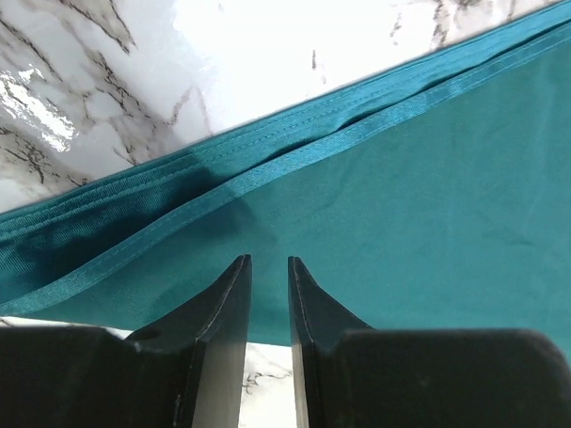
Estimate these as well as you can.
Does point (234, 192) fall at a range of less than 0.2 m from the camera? Yes
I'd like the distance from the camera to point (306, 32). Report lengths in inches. 5.3 in
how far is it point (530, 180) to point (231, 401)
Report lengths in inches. 8.1 in
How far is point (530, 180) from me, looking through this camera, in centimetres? 21.2 cm
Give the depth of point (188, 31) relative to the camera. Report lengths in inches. 4.8 in
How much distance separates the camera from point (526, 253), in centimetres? 24.1 cm
